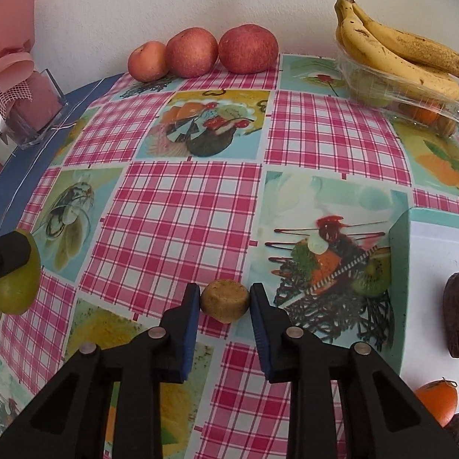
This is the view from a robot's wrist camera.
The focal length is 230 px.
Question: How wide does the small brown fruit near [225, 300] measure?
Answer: Close to 1.0 in.

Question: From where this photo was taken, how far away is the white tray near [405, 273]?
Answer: That's 3.5 in.

